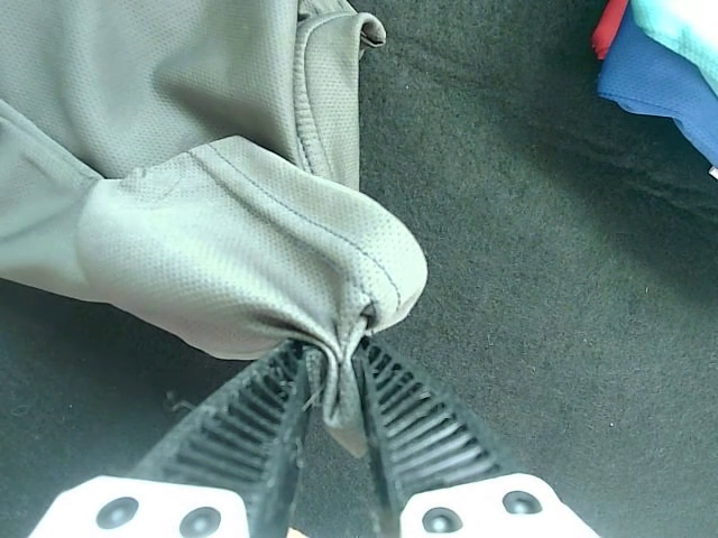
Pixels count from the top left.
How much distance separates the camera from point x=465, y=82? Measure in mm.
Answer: Roughly 225 mm.
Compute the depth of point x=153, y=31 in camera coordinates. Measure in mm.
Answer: Roughly 171 mm.
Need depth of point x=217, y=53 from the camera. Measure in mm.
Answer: Roughly 165 mm.
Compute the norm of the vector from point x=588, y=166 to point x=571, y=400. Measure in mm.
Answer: Roughly 109 mm.
